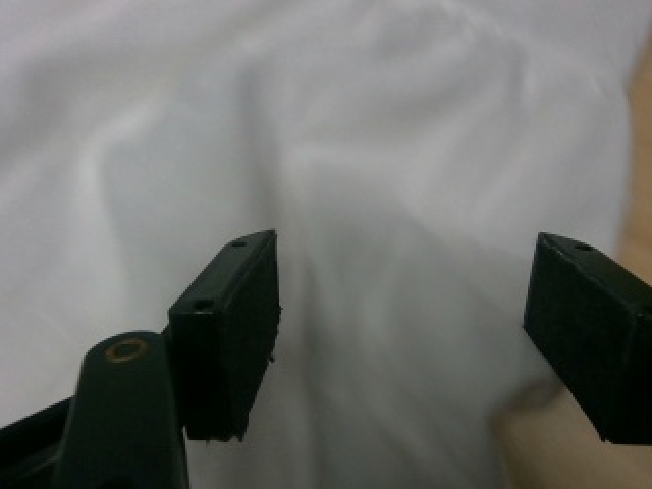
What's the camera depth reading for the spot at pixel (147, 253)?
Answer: approx. 145 mm
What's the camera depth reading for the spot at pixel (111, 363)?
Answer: approx. 67 mm
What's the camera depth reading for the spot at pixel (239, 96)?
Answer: approx. 170 mm
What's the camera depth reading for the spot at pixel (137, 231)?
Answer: approx. 148 mm
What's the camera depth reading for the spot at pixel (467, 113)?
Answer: approx. 165 mm
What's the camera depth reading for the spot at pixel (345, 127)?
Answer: approx. 163 mm
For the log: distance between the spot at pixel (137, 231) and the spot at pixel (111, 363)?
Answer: approx. 89 mm
